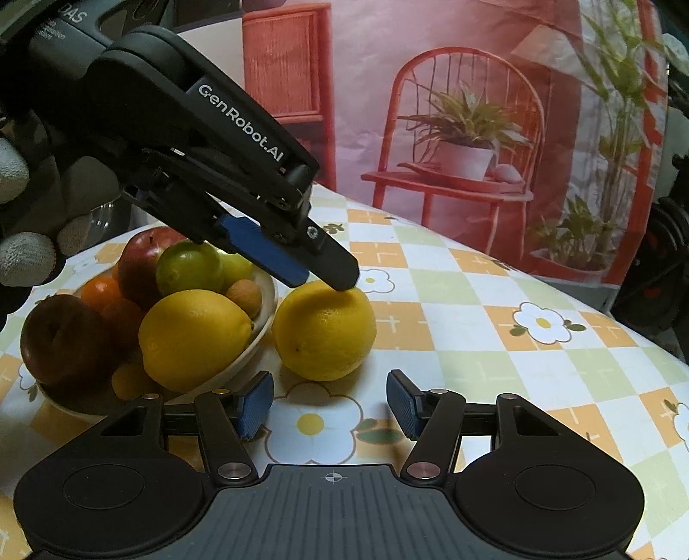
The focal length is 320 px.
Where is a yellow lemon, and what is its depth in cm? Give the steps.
Location: (324, 329)
Opposite edges: (273, 322), (373, 341)
Size in pixels = √((373 - 273)² + (341 - 322)²) = 102 px
Physical size ≈ 5.4 cm
Distance = focal length × physical size / size in pixels = 320 × 5.4 / 102 = 16.9 cm
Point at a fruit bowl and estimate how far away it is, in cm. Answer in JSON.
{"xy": [91, 407], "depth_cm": 14.6}
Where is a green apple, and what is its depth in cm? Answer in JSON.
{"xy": [187, 265], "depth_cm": 18.0}
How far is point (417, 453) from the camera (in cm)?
6.4
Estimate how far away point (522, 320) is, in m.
0.231
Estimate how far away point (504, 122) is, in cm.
60.5
